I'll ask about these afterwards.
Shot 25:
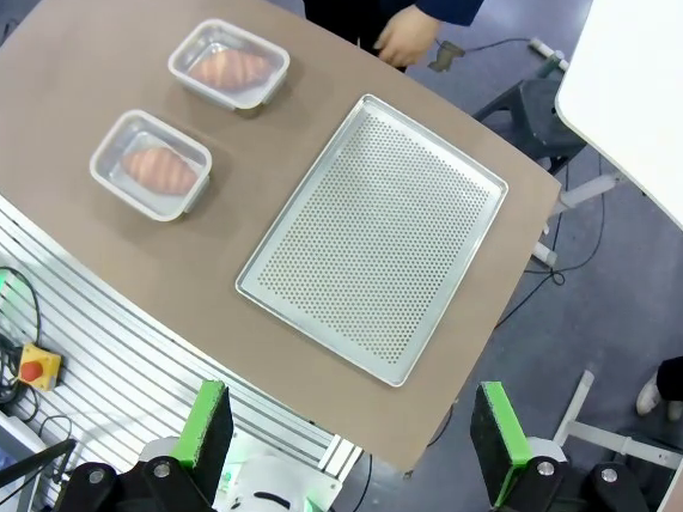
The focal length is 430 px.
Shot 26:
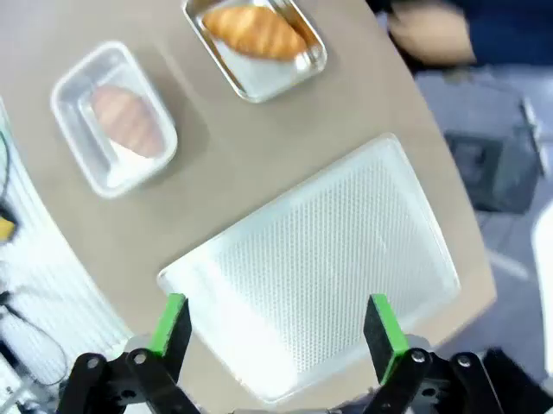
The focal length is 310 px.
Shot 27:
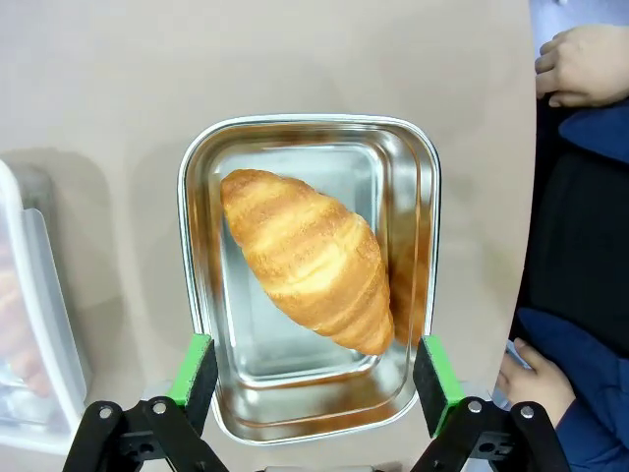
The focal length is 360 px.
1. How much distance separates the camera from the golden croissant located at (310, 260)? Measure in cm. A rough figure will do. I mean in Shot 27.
roughly 18 cm
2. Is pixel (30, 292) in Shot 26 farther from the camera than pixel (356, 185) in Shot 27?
yep
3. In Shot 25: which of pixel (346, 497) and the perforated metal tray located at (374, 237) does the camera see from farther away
pixel (346, 497)
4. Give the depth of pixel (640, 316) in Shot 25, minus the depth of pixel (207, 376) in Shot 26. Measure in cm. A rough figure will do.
124 cm
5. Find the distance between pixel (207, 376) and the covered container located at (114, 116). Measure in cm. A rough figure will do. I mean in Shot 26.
roughly 44 cm
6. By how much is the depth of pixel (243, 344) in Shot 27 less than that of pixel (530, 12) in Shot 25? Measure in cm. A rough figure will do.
169 cm
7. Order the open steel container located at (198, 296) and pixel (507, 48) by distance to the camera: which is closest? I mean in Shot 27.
the open steel container located at (198, 296)
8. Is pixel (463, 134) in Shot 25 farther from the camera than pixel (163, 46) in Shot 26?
yep
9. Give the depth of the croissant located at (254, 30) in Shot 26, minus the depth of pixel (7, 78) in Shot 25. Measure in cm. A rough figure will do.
-32 cm
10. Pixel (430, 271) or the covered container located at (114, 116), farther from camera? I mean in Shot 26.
pixel (430, 271)
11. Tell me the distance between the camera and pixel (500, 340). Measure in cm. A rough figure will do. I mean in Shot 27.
roughly 28 cm
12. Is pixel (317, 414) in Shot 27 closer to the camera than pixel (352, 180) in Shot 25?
yep
